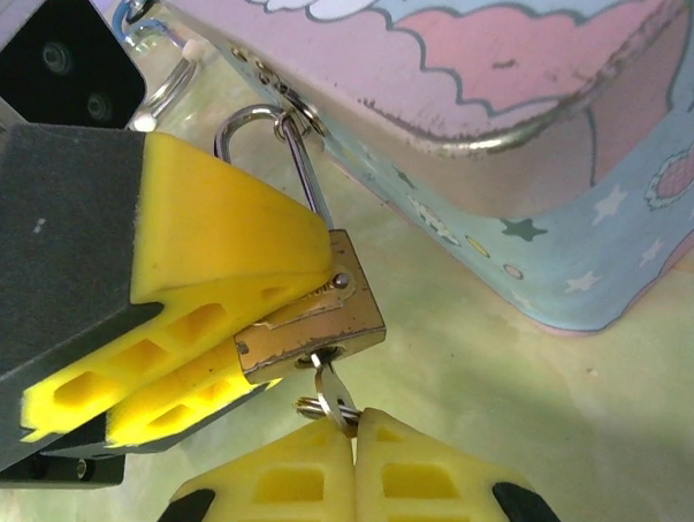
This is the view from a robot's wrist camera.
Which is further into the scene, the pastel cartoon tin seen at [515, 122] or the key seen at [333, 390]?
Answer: The key
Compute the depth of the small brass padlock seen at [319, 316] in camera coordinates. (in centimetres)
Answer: Approximately 8.9 cm
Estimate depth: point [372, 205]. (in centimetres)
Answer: Approximately 15.8 cm
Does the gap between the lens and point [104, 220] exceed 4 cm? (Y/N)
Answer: Y
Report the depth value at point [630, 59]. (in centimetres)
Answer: Approximately 4.6 cm
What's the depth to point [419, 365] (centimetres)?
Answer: Approximately 12.2 cm
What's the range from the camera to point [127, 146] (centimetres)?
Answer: Approximately 7.9 cm
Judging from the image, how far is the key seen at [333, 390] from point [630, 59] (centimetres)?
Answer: Approximately 7.1 cm
